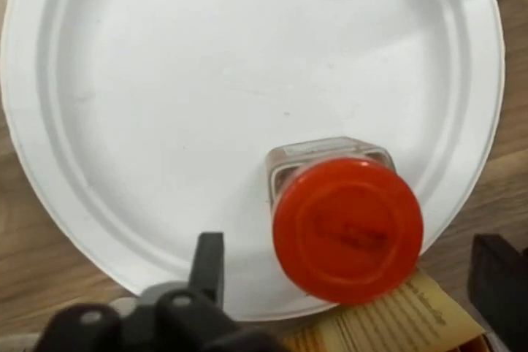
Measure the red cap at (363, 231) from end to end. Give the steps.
Physical span ≈ 4.3 cm
Edge pixels: (272, 231), (422, 231)
Span in the image = 422 − 272 = 150 px
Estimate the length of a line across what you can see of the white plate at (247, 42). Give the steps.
Physical span ≈ 21.7 cm
Edge pixels: (6, 119), (499, 119)
Span in the image = 499 − 6 = 493 px
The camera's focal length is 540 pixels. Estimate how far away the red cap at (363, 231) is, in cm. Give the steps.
Depth = focal length × physical span / span in the image = 540 × 4.3 / 150 = 15.5 cm
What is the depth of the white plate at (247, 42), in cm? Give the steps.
Depth = focal length × physical span / span in the image = 540 × 21.7 / 493 = 23.8 cm
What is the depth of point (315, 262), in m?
0.154
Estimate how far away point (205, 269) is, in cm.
13.5
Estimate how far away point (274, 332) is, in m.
0.270
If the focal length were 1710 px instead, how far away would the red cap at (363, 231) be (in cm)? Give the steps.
Depth = focal length × physical span / span in the image = 1710 × 4.3 / 150 = 49.0 cm
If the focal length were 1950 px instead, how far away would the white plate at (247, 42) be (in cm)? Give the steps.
Depth = focal length × physical span / span in the image = 1950 × 21.7 / 493 = 85.8 cm
